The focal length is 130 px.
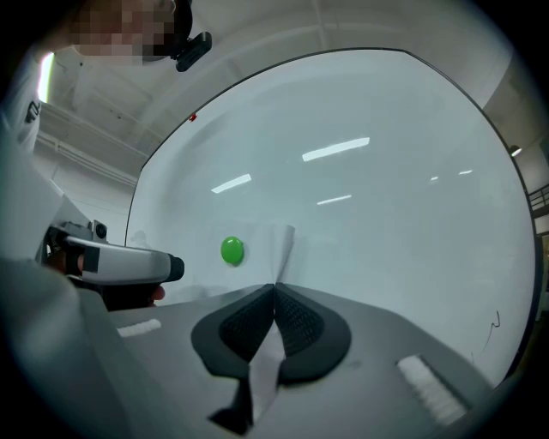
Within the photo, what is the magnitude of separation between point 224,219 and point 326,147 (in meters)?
0.149

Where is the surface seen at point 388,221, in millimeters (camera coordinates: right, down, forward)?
(100, 3, 93)

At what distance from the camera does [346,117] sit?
0.414 feet

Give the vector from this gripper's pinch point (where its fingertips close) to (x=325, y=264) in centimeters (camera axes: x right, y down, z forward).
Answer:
(5.1, -1.2, 0.0)

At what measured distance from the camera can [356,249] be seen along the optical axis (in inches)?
3.92

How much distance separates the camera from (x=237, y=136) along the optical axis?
0.189 m

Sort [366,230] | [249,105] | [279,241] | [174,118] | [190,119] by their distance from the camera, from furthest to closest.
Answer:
[174,118] → [190,119] → [249,105] → [279,241] → [366,230]

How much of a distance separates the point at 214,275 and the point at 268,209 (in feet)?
0.352

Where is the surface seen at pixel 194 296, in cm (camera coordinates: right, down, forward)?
(-11.8, 11.5, 15.5)

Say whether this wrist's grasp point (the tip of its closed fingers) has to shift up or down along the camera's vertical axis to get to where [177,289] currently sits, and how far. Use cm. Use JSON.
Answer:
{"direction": "down", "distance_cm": 6.9}

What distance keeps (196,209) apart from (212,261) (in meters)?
0.089

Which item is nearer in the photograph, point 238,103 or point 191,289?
point 191,289

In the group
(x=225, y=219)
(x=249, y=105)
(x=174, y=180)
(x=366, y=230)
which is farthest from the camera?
(x=174, y=180)

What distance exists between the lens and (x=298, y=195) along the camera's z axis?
0.129 metres

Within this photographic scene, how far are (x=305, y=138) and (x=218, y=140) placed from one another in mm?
165

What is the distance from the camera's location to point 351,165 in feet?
0.376

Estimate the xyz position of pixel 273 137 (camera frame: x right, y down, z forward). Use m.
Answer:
(-0.002, -0.109, 0.159)

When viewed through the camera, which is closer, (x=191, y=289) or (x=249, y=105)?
(x=191, y=289)

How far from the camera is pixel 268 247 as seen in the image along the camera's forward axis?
12.9 cm

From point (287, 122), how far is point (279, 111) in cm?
3.7

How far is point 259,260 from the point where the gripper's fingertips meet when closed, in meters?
0.027

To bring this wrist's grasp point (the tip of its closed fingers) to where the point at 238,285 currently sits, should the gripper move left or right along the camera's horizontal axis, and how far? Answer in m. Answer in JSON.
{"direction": "left", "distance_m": 0.034}

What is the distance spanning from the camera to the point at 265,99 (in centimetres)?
19.0

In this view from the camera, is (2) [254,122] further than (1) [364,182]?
Yes

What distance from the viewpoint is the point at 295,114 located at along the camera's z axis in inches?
6.11

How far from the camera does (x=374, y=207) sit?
10.0 cm
